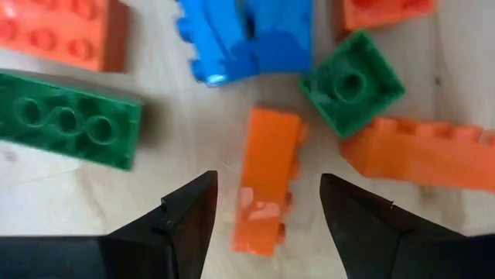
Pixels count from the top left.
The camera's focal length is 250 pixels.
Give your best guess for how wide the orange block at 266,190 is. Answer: Approximately 19 mm
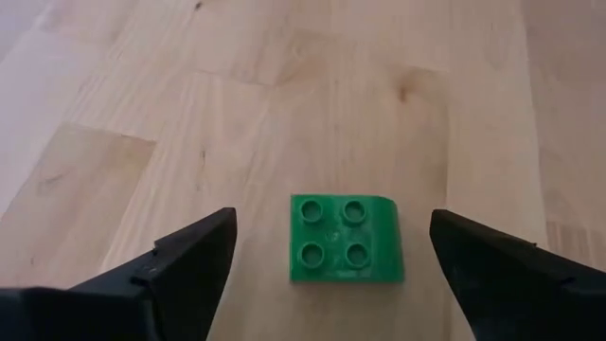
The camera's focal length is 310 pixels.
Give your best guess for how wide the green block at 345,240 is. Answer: Approximately 32 mm
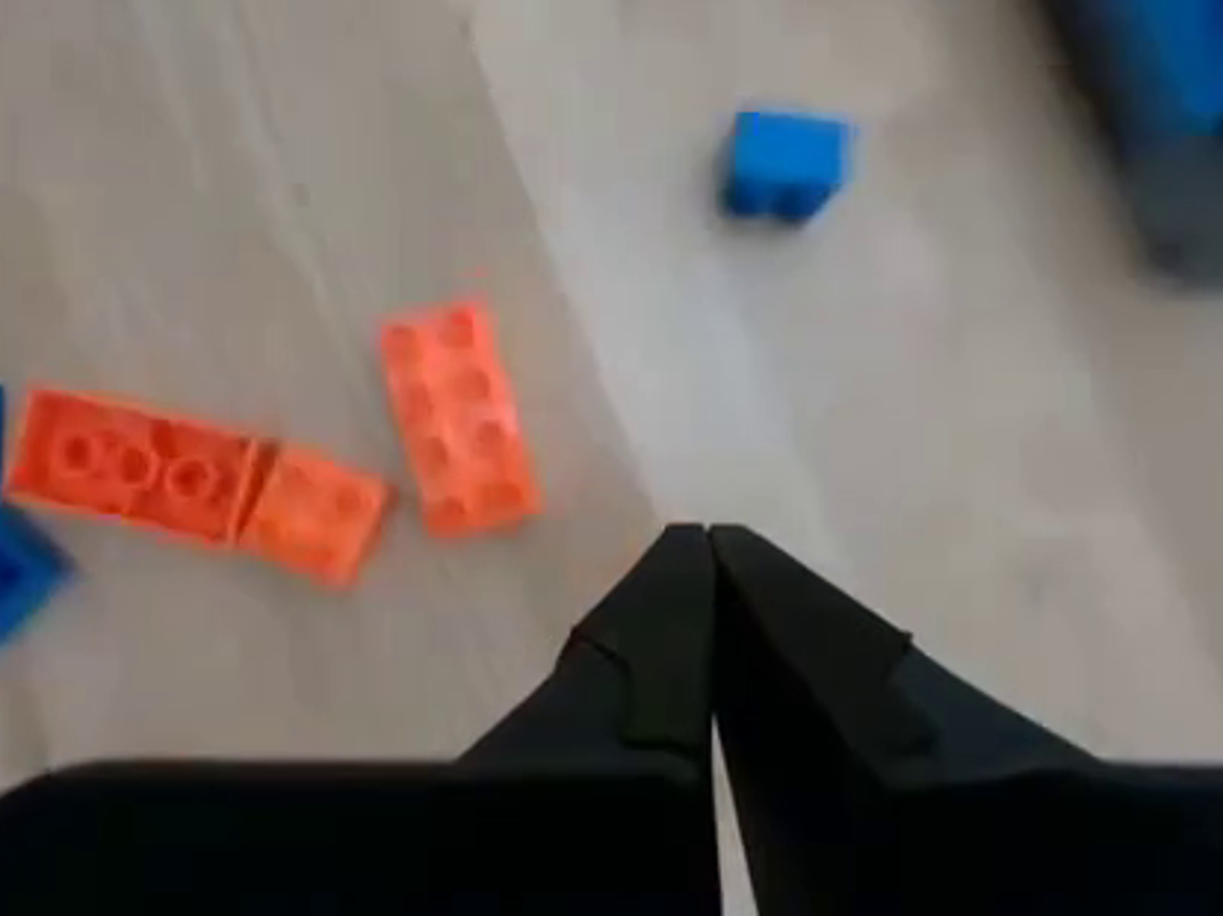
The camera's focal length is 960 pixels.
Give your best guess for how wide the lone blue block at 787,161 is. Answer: Approximately 32 mm
